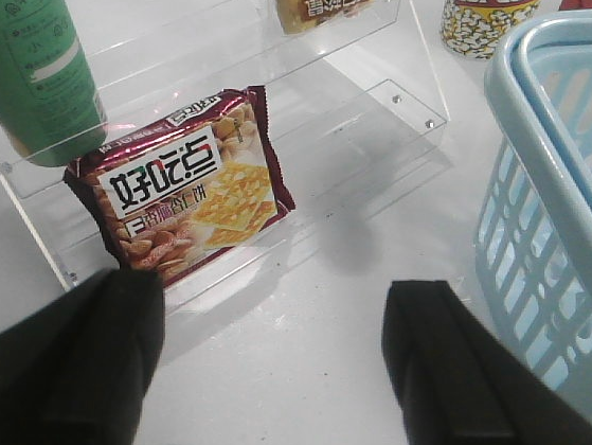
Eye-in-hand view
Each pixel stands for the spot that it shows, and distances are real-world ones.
[INFO] range point [132, 175] to point [455, 155]: 30.9cm
[INFO] camera distance difference point [20, 243] vs point [190, 112]: 8.5cm
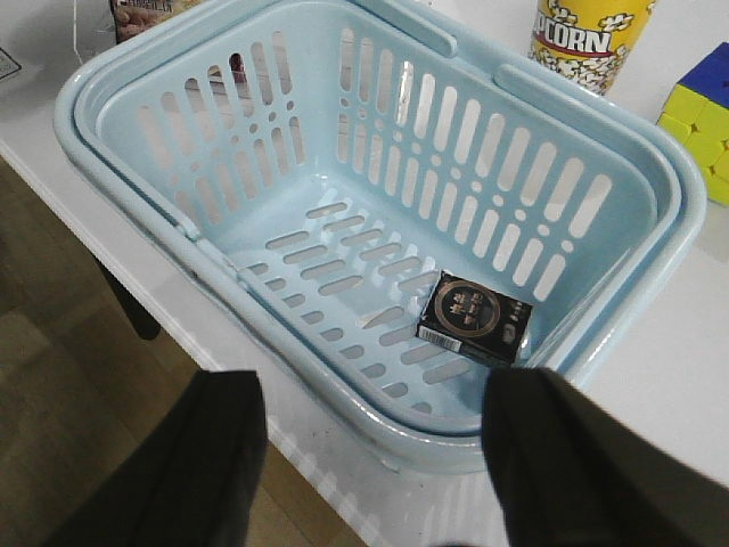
[INFO] range point [43, 348] to point [90, 356]: 11.3cm
[INFO] camera distance difference point [43, 348] vs point [264, 32]: 89.1cm
